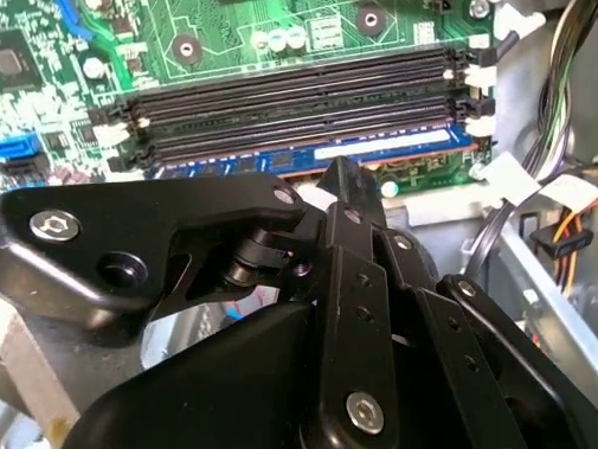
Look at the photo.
Depth estimate for the ram near (400, 146), please. Answer: Approximately 7.1 inches
What's the distance from my viewpoint to the point at (529, 53)? Answer: Approximately 7.7 inches
In this image, is the point at (98, 344) over 1.9 inches away from the camera? Answer yes or no. Answer: Yes
